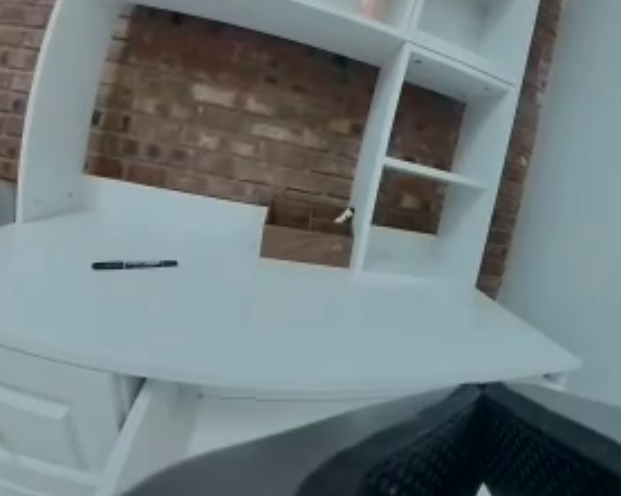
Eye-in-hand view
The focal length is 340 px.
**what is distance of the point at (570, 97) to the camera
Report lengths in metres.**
Somewhere near 0.798 m.

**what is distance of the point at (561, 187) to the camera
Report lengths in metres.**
Somewhere near 0.827 m.

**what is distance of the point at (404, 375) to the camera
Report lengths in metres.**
Somewhere near 0.385 m.

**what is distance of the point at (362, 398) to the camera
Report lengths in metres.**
Somewhere near 0.540 m.

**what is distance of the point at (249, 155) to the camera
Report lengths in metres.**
Somewhere near 0.971 m.

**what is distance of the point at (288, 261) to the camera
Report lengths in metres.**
Somewhere near 0.775 m.

